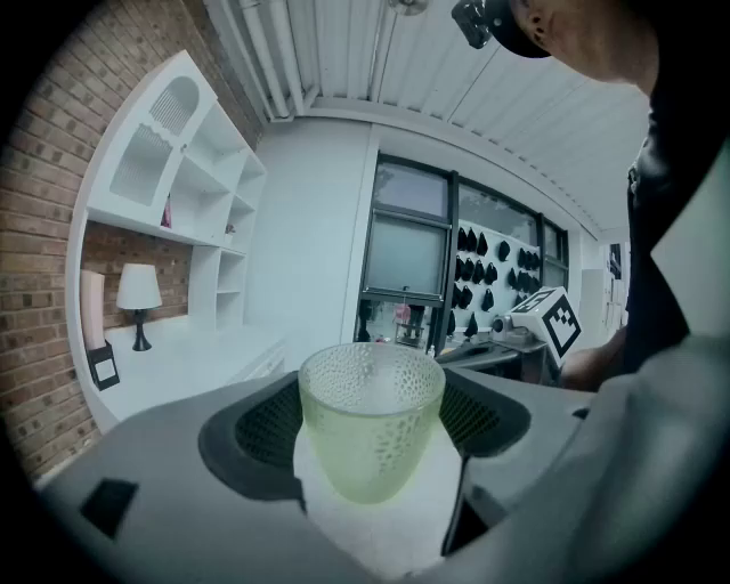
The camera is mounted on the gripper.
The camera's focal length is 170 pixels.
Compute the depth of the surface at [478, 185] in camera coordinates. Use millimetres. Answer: Maybe 1710mm.
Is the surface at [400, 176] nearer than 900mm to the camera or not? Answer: no
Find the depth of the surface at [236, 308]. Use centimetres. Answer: Somewhere near 103.1cm.
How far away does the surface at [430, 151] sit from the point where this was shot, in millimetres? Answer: The camera is 1431mm from the surface at [430, 151].
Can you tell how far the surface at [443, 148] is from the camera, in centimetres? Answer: Looks like 136.1cm.
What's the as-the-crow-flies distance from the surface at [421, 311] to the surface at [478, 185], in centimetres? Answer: Close to 172.4cm.
